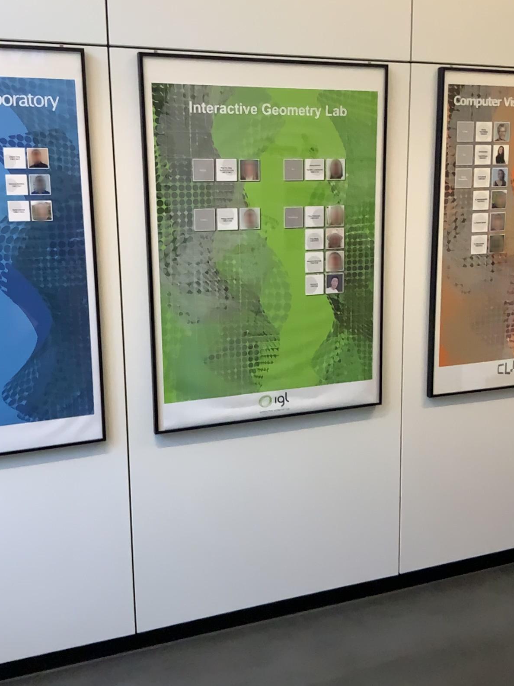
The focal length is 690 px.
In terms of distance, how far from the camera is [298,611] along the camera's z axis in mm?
2826

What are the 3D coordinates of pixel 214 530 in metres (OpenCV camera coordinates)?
(-0.16, 0.71, 2.67)

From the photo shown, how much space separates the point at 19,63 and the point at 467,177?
5.57ft

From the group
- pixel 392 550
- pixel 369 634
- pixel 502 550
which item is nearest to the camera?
pixel 369 634

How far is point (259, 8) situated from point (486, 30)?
95cm

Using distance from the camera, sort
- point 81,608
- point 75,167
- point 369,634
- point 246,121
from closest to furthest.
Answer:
point 75,167
point 246,121
point 81,608
point 369,634

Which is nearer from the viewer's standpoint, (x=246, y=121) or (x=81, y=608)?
(x=246, y=121)

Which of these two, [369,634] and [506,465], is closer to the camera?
[369,634]

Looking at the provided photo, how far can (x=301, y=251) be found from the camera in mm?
2528

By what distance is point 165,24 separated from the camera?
2.22 m

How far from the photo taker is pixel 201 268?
241cm

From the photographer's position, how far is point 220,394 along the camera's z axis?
254 cm

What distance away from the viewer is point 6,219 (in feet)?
7.06

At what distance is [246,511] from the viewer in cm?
269

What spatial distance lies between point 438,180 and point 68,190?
1.41 meters

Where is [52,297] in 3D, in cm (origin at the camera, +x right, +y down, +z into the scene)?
(-67, -15, 226)

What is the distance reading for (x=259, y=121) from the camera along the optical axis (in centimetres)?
238

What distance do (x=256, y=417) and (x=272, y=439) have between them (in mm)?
127

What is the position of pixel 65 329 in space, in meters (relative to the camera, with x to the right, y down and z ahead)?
(-0.64, -0.04, 2.29)

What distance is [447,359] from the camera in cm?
285

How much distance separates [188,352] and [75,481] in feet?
1.96

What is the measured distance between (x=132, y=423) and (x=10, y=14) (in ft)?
4.53
